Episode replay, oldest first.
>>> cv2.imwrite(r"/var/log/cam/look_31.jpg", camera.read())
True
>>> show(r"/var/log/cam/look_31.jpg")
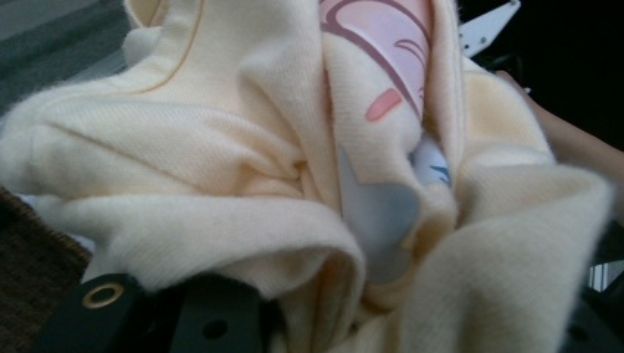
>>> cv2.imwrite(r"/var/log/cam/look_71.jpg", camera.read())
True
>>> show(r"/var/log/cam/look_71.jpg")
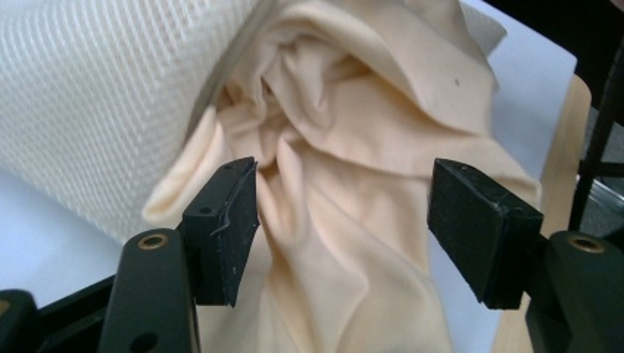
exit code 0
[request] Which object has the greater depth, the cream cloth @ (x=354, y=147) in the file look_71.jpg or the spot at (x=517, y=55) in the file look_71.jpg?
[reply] The spot at (x=517, y=55) in the file look_71.jpg.
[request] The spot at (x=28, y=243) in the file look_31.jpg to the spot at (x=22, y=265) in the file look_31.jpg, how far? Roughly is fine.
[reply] Roughly 2 cm.
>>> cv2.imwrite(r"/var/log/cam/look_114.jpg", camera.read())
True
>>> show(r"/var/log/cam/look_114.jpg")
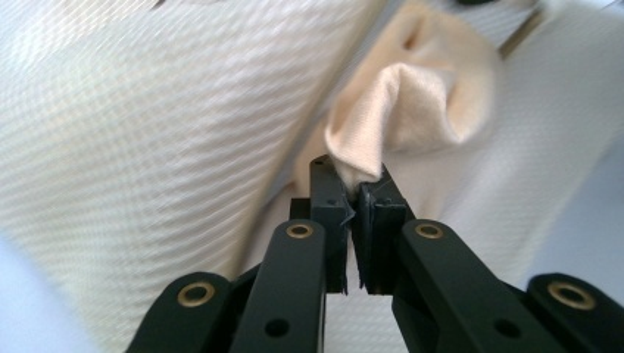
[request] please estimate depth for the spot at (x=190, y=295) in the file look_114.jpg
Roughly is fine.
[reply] Roughly 6 cm.
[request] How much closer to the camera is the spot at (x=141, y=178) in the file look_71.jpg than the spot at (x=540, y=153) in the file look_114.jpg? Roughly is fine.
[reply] 5 cm.
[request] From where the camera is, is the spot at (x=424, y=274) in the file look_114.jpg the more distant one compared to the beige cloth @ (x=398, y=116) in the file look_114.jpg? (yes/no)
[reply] No.
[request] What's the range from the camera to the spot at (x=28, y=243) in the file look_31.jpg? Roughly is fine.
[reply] Roughly 32 cm.
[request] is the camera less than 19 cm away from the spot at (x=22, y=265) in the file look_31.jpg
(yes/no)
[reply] No.
